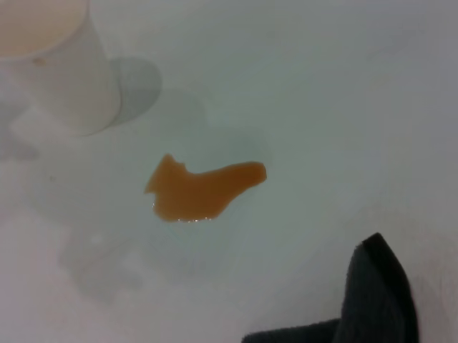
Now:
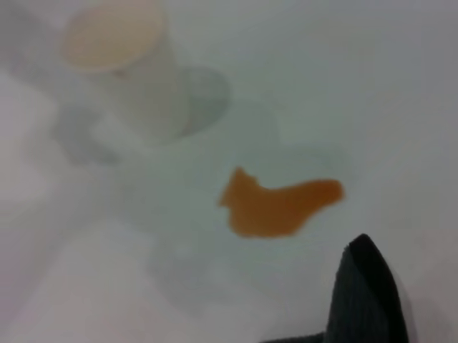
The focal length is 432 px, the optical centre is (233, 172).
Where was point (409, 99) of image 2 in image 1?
[330, 85]
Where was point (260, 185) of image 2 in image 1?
[188, 171]
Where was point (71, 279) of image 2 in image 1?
out of view
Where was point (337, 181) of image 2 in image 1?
[260, 164]
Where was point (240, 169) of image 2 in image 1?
[168, 157]
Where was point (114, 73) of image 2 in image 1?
[28, 59]
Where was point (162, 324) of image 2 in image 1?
[84, 311]
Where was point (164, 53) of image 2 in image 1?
[83, 39]
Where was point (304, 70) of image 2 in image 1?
[233, 59]
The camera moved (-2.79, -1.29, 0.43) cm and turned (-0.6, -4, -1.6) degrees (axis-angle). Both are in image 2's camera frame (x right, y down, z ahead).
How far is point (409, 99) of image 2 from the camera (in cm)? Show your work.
Match in image 1: (330, 85)
Lens distortion: small
Without the rotation = (330, 85) rotated by (0.6, 4, 1.6) degrees = (365, 82)
Parallax in x = 365 − 409 = -44 px
Pixels from centre = 365 − 233 = 132 px
Depth = (focal length × move right − pixels from centre × move ahead) / parallax = (432 × (-2.79) − 132 × 0.43) / (-44) = (-1205.28 − 56.76) / (-44) = -1262.04 / (-44) = 28.7 cm
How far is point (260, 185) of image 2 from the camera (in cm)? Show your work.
Match in image 1: (188, 171)
Lens distortion: small
Without the rotation = (188, 171) rotated by (0.6, 4, 1.6) degrees = (218, 166)
Parallax in x = 218 − 260 = -42 px
Pixels from centre = 218 − 233 = -15 px
Depth = (focal length × move right − pixels from centre × move ahead) / parallax = (432 × (-2.79) − (-15) × 0.43) / (-42) = (-1205.28 − (-6.45)) / (-42) = -1198.83 / (-42) = 28.5 cm
